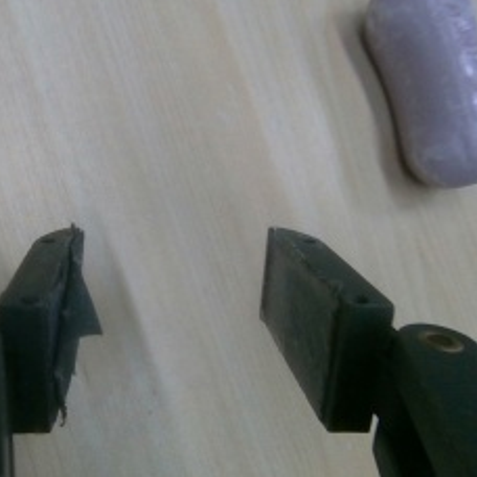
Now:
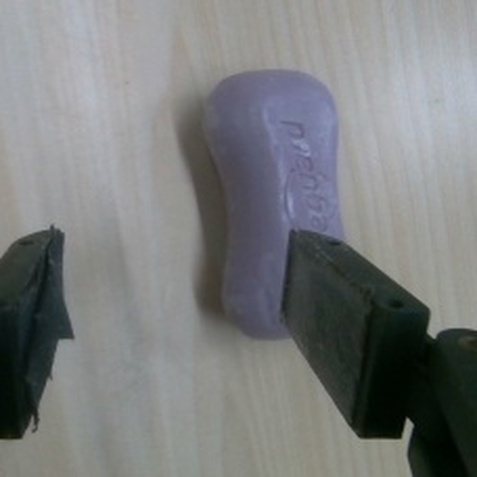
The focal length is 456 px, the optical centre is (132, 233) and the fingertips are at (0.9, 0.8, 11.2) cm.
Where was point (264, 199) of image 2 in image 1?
[441, 65]
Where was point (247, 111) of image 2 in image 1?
out of view
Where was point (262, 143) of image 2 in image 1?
[431, 21]
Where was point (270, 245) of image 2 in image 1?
[457, 98]
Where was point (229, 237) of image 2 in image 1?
[407, 108]
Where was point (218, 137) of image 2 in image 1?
[390, 24]
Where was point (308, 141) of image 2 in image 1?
[464, 18]
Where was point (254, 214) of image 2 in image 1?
[433, 80]
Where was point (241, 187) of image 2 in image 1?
[416, 62]
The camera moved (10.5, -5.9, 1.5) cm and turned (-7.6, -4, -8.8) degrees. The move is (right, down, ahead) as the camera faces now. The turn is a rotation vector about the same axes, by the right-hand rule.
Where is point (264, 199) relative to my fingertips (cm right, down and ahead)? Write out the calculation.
In image 1: (441, 65)
Lens distortion: small
Without the rotation = (441, 65) rotated by (7.6, 4, 8.8) degrees = (539, 40)
Disparity in x = 539 - 264 = 275 px
Pixels from centre = 539 - 132 = 407 px
Depth = (focal length * move right - pixels from centre * move ahead) / disparity = (456 * 10.5 - 407 * 1.5) / 275 = (4788 - 610.5) / 275 = 4177.5 / 275 = 15.2 cm
Right of the camera = (x - centre x) * depth / focal length = (264 - 132) * 15.2 / 456 = 4.4 cm
Down from the camera = (y - centre y) * depth / focal length = (199 - 233) * 15.2 / 456 = -1.1 cm
Offset = (right, down, depth) - fingertips = (4.4, -1.1, 15.2) - (0.9, 0.8, 11.2) = (3.5, -1.9, 4.0) cm
Between the fingers? no
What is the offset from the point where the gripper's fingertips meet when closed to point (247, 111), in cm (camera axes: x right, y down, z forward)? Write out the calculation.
In image 1: out of view, so can't triangulate
Estimated depth: about 14.6 cm
Right of the camera = (x - centre x) * depth / focal length = (247 - 132) * 14.6 / 456 = 3.7 cm
Down from the camera = (y - centre y) * depth / focal length = (111 - 233) * 14.6 / 456 = -3.9 cm
Offset = (right, down, depth) - fingertips = (3.7, -3.9, 14.6) - (0.9, 0.8, 11.2) = (2.8, -4.7, 3.4) cm
Between the fingers? no
